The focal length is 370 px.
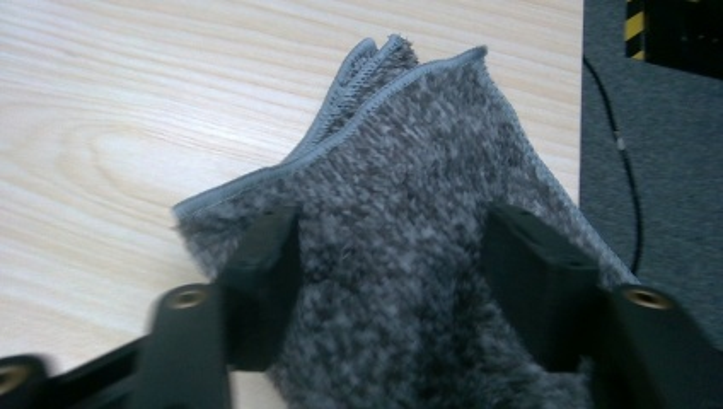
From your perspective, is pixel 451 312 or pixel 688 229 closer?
pixel 451 312

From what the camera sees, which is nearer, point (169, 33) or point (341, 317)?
point (341, 317)

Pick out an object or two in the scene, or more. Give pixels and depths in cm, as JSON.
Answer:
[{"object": "cloth", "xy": [410, 171], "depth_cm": 15.5}]

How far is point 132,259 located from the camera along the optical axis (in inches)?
5.63

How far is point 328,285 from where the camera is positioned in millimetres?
125

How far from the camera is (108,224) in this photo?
14.9cm

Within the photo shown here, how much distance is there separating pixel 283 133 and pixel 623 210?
922mm

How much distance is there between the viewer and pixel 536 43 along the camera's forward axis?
0.655 feet

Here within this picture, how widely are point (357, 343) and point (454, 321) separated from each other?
0.107ft

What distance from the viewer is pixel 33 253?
0.143 meters

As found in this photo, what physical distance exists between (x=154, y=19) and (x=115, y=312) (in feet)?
0.502

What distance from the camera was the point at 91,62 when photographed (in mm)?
183

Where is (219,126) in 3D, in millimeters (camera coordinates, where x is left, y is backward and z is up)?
(65, -170, 35)

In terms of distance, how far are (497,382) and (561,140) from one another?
0.393ft

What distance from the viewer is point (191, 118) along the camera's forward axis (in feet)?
0.562

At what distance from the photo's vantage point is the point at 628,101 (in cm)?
97.0

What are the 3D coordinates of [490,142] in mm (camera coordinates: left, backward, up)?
(-58, -166, 28)

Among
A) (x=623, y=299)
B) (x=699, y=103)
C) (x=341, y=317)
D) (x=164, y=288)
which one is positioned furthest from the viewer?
(x=699, y=103)
